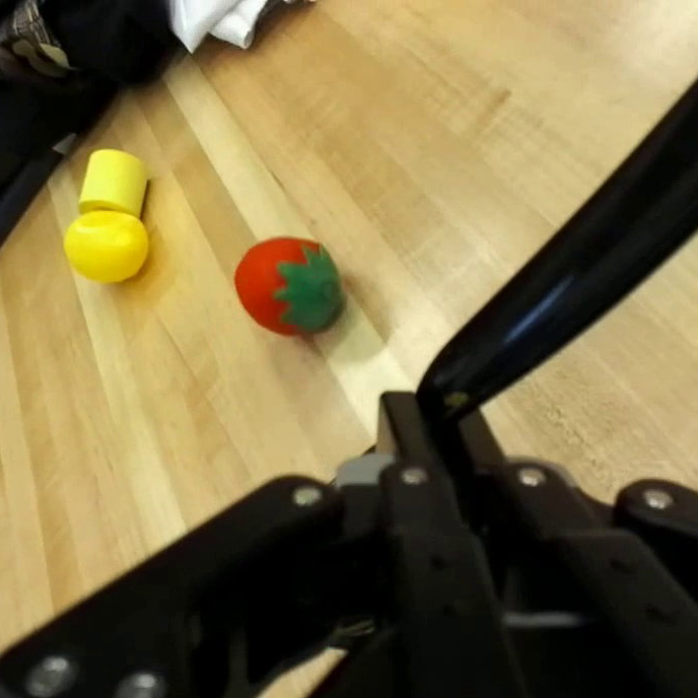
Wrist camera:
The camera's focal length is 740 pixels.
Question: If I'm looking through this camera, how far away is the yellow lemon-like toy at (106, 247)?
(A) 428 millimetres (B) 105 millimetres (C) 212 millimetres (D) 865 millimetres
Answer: A

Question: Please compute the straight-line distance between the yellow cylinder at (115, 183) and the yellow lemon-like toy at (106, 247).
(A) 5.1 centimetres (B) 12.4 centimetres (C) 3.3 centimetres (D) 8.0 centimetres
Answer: A

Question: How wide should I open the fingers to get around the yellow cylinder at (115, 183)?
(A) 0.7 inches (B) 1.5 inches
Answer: B

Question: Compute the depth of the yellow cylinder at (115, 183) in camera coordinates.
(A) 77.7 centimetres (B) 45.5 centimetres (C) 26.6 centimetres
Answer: B

